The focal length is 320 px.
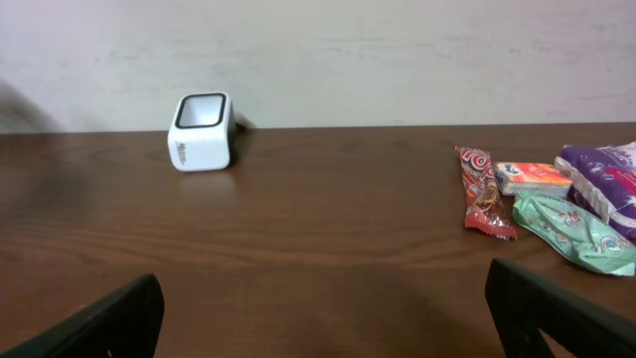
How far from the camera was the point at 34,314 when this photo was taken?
11.25 inches

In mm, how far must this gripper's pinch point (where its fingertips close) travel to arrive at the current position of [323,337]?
185

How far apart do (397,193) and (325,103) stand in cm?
24.7

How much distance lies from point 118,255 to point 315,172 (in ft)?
0.871

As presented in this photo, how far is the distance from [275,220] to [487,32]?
0.447 meters

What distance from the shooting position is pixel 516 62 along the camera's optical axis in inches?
20.86

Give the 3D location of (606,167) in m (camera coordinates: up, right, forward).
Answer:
(0.011, 0.317, 0.347)

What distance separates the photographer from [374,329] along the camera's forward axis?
259 millimetres

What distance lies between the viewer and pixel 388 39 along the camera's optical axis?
0.526 m

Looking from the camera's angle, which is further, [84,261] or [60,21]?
[60,21]

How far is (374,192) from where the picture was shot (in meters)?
0.425

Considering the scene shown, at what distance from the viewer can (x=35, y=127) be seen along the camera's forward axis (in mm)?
661

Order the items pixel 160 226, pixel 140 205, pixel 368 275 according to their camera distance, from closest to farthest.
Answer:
pixel 368 275
pixel 160 226
pixel 140 205

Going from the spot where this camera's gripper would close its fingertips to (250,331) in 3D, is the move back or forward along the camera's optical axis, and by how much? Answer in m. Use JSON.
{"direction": "forward", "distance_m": 0.167}

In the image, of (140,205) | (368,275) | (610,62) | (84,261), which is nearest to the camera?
(368,275)

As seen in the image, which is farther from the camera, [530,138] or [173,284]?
[530,138]

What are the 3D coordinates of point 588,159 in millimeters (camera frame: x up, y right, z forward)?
(21, 315, 367)

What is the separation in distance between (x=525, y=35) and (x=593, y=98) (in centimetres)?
17.8

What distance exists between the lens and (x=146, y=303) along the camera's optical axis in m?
0.088

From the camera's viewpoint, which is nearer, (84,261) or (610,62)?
(84,261)

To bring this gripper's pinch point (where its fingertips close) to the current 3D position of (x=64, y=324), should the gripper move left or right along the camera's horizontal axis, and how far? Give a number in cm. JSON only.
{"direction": "left", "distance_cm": 5.3}

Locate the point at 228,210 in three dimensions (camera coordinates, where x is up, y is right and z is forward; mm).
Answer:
(-41, -109, 406)

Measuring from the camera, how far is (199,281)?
0.310 meters

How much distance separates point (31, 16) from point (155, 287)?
2.317ft

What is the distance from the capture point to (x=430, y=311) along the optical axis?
0.270 m

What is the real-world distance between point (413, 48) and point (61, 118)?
0.693m

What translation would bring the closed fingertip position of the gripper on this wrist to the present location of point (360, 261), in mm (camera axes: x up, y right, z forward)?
(-49, 45, 228)
